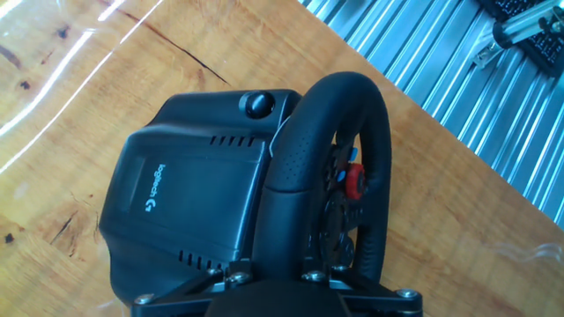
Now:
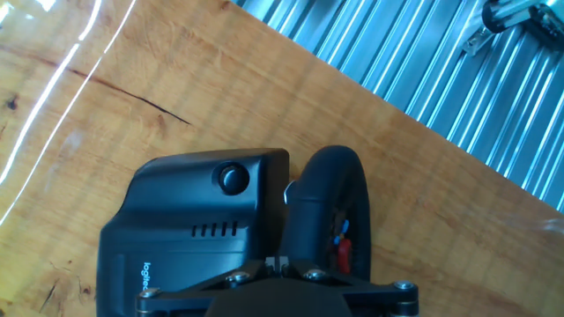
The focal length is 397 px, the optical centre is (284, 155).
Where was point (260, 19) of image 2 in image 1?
[300, 2]
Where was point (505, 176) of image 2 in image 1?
[508, 182]
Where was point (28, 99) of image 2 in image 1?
[78, 31]
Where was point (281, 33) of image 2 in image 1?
[317, 17]
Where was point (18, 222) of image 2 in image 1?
[48, 146]
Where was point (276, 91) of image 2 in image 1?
[308, 67]
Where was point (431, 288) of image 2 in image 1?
[438, 281]
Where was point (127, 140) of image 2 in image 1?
[166, 86]
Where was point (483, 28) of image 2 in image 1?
[492, 44]
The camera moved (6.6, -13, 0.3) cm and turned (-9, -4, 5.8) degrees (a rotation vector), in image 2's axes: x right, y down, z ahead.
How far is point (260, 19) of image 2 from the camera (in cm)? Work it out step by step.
Same point in image 1: (300, 2)
Lens distortion: small
Without the rotation = (300, 2) rotated by (9, 4, -5.8) degrees = (310, -78)
Disparity in y = -78 - 19 = -97 px
Pixels from centre = -78 - 155 = -233 px
Depth = (focal length * move down - pixels from centre * move ahead) / disparity = (397 * (-13) - (-233) * 0.3) / (-97) = (-5161 - (-69.9)) / (-97) = -5091.1 / (-97) = 52.5 cm
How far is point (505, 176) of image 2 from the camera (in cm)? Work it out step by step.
Same point in image 1: (508, 182)
Lens distortion: small
Without the rotation = (508, 182) rotated by (9, 4, -5.8) degrees = (546, 94)
Disparity in y = 94 - 176 = -82 px
Pixels from centre = 94 - 155 = -61 px
Depth = (focal length * move down - pixels from centre * move ahead) / disparity = (397 * (-13) - (-61) * 0.3) / (-82) = (-5161 - (-18.3)) / (-82) = -5142.7 / (-82) = 62.7 cm
